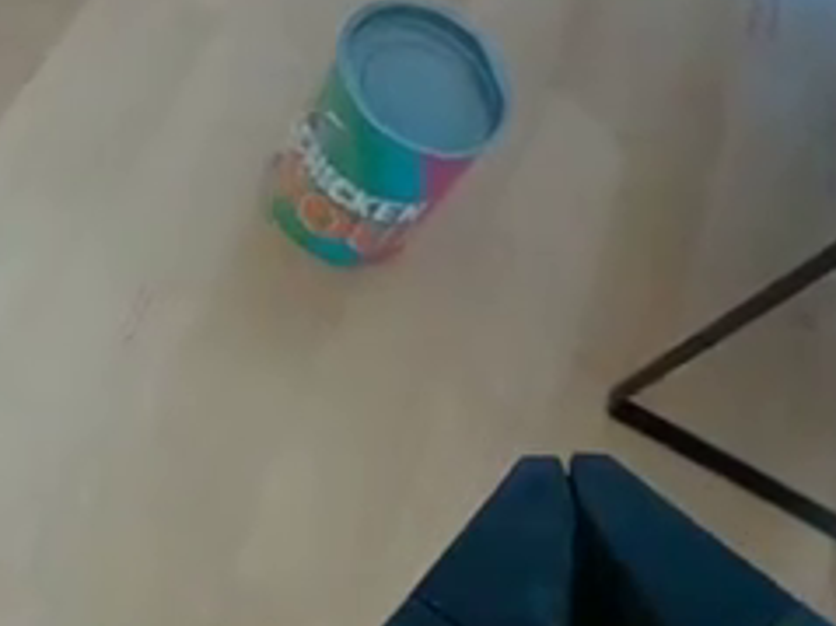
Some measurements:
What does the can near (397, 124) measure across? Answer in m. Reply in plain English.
The can near (397, 124) is roughly 0.055 m across.

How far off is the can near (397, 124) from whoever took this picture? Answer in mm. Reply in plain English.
Along the camera's viewing axis, the can near (397, 124) is 380 mm out.

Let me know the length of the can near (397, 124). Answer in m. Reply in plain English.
At full length, the can near (397, 124) measures close to 0.101 m.

